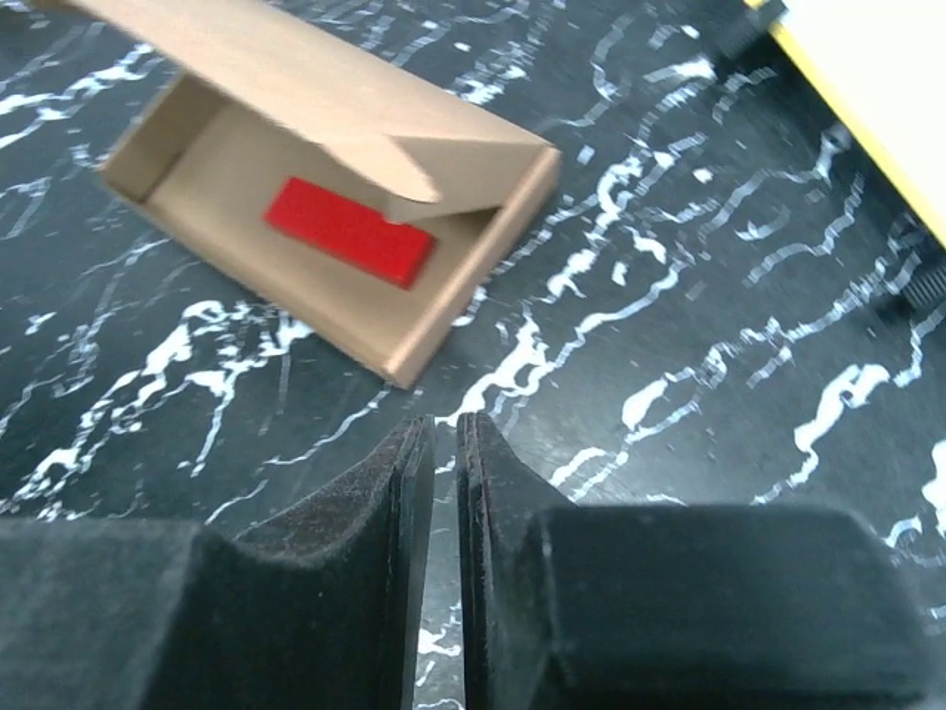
the depth move for the red block near (314,215) to reach the slim brown paper box near (274,99), relative to the camera, is closer
Sideways direction for the slim brown paper box near (274,99) to reach alignment with the gripper, in image terms: right.
To come in line with the gripper, the red block near (314,215) has to travel across the image to the right.
